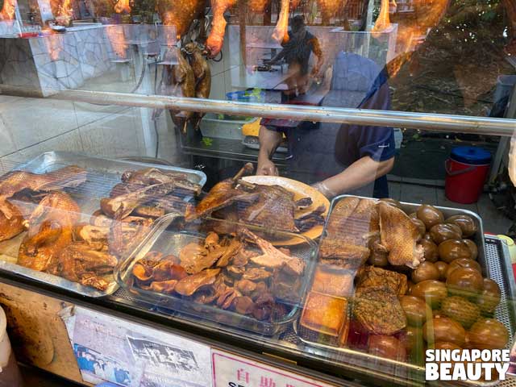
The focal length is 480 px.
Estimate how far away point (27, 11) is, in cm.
192.7
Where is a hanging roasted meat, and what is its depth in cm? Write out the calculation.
Position in the image: (199, 76)
Opposite edges: (195, 43), (198, 127)
Size in pixels = √((198 − 195)² + (127 − 43)²) = 84 px
Actual size ≈ 28.0 cm
Distance = focal length × actual size ÷ size in pixels = 480 × 28.0 ÷ 84 = 160.0 cm
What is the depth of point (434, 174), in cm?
181.3
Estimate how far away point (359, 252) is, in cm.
107.8
